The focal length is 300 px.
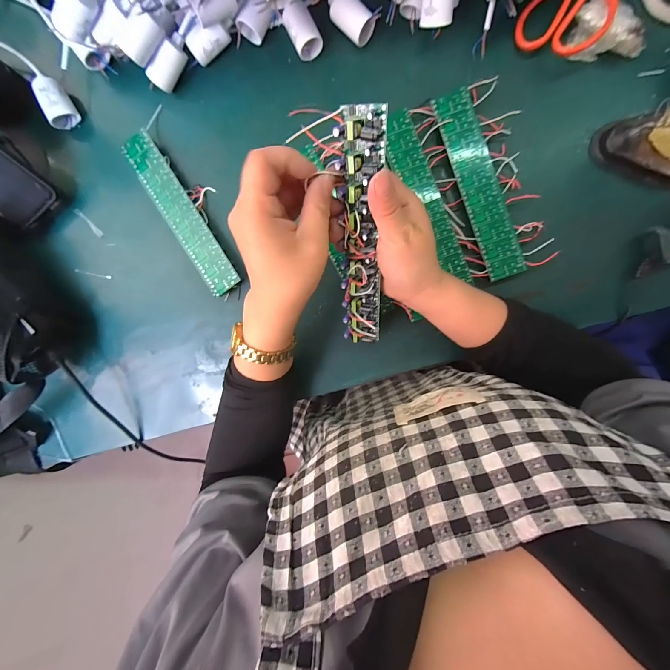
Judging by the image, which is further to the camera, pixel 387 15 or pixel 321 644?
pixel 387 15

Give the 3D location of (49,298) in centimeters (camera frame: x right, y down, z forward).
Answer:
(-33.2, -4.3, 35.5)

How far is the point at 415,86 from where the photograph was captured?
0.34 metres

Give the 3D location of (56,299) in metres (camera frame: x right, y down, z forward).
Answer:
(-0.330, -0.042, 0.362)

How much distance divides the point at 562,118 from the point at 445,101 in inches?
5.37

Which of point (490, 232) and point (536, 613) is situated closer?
point (536, 613)

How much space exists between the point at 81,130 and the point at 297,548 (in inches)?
19.86

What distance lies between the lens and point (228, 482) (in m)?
0.30

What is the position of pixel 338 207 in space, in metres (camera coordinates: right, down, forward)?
(0.003, -0.103, 0.245)

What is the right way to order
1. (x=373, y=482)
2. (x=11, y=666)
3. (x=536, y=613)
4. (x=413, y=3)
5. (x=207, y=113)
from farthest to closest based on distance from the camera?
(x=11, y=666), (x=207, y=113), (x=413, y=3), (x=373, y=482), (x=536, y=613)

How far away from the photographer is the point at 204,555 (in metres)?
0.23

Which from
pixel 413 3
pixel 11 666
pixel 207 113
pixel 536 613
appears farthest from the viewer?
pixel 11 666

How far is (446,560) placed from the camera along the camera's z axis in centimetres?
14.2

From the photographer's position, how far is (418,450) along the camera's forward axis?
18.5 cm

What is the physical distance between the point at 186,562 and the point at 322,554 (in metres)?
0.13

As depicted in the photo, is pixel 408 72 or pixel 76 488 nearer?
pixel 408 72

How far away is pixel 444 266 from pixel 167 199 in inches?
12.64

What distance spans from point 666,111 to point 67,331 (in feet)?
2.32

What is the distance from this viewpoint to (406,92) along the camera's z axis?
13.35 inches

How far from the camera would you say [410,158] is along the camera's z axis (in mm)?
327

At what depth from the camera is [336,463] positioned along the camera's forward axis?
0.647ft

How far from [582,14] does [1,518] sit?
91.2 cm

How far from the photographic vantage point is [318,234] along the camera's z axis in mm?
219
